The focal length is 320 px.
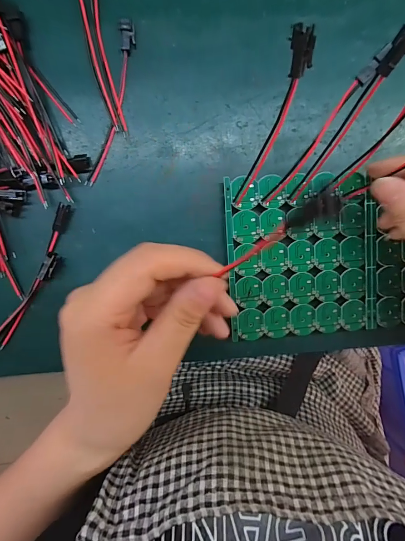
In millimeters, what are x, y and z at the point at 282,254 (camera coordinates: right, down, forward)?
(54, -11, 219)

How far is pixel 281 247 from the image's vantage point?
0.718 ft

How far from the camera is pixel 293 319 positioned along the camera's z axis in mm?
224

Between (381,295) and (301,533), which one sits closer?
(301,533)

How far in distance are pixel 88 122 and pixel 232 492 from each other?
0.742 feet

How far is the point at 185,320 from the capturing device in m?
0.150

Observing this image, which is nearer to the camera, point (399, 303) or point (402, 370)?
point (399, 303)

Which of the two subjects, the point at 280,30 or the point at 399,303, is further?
the point at 399,303

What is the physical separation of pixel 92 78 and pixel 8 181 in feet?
0.273

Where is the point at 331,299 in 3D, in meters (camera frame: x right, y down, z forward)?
(0.090, 0.020, 0.225)

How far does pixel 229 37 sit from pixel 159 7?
0.154ft

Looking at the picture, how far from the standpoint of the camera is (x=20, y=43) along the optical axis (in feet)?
0.630

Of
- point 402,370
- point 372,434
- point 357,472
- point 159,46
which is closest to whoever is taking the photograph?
point 357,472

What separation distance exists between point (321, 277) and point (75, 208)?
0.173 metres

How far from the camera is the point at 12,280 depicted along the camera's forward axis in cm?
20.9

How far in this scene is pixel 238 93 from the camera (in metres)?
0.213

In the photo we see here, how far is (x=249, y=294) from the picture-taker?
0.219 meters

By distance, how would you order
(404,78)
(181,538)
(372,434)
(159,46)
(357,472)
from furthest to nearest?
(372,434) → (404,78) → (159,46) → (357,472) → (181,538)

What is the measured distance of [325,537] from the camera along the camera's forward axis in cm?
15.3

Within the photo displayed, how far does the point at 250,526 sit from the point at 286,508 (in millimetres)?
25

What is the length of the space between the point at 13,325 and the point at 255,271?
0.537 feet

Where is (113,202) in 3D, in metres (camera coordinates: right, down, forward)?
(-0.059, -0.045, 0.214)

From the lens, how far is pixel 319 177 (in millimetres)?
218
